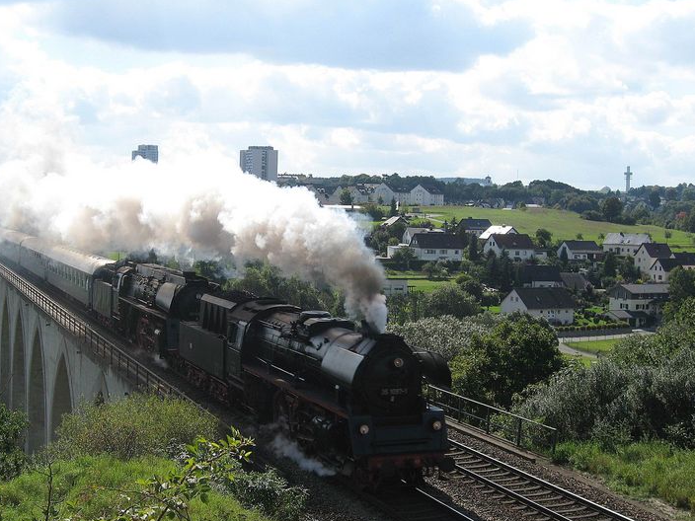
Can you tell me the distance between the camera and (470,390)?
82.6 feet

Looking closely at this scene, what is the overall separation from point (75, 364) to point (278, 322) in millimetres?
17231

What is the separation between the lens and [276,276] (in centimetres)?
6261

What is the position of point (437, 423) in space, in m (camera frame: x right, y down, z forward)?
(1.84, 3.36, 15.39)

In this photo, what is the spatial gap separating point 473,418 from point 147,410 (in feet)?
33.0

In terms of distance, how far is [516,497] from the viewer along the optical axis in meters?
15.1

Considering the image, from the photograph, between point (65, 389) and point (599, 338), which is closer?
point (65, 389)

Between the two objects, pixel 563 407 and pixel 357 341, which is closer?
pixel 357 341

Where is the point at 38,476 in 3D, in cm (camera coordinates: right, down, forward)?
(-643, 449, 1497)

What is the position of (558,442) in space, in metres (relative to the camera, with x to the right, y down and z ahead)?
(5.22, 4.53, 18.87)

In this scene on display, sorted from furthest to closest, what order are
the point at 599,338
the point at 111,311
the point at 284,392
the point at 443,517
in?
1. the point at 599,338
2. the point at 111,311
3. the point at 284,392
4. the point at 443,517

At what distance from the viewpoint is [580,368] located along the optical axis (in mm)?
20902

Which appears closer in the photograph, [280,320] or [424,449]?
[424,449]

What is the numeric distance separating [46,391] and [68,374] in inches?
226

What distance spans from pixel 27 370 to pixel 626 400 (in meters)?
37.3

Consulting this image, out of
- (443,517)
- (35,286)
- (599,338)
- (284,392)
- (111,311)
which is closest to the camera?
(443,517)

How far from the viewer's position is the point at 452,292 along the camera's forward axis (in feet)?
226

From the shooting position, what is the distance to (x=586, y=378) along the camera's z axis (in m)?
19.8

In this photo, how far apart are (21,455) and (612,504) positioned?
19577 millimetres

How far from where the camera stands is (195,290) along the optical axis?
2555 cm

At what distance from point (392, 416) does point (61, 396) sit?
88.1ft

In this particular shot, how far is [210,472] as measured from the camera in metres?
6.05

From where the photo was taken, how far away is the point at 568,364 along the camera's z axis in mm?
26614
